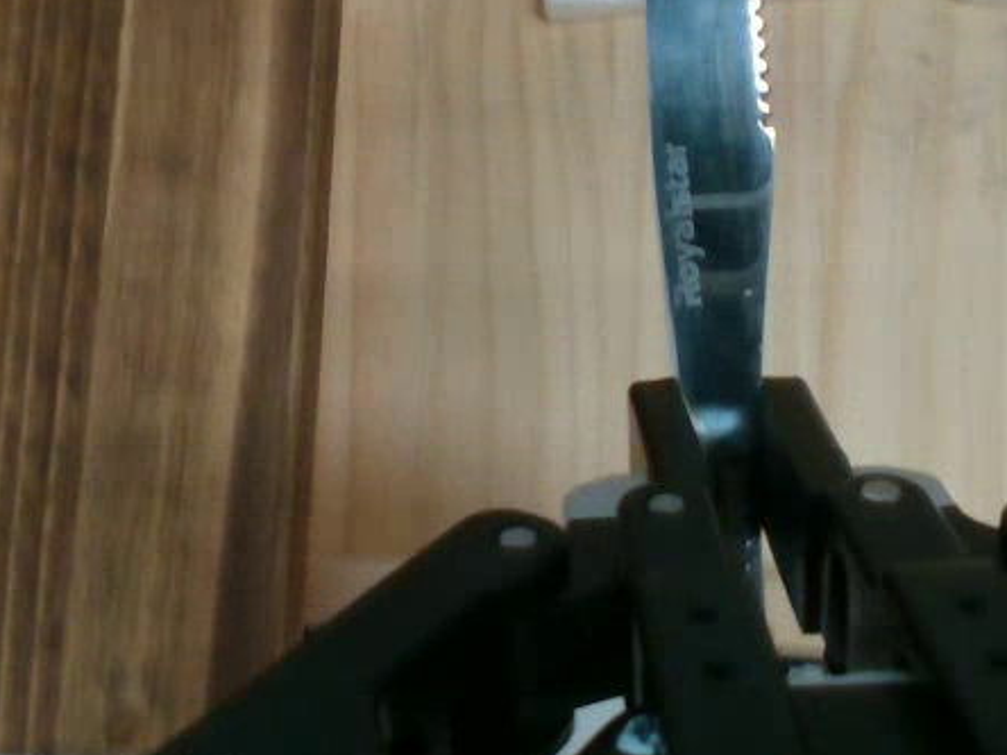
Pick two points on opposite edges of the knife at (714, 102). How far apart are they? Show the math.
Actual span ≈ 1.5 cm
Edge pixels: (652, 105), (766, 100)
Span in pixels = √((766 − 652)² + (105 − 100)²) = 114 px
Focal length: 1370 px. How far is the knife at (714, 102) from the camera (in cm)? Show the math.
Distance = focal length × actual span / span in pixels = 1370 × 1.5 / 114 = 18.0 cm
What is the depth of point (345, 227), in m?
0.417
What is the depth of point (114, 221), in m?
0.315
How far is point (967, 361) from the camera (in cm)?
38.0
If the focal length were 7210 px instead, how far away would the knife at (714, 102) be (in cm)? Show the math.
Distance = focal length × actual span / span in pixels = 7210 × 1.5 / 114 = 94.9 cm
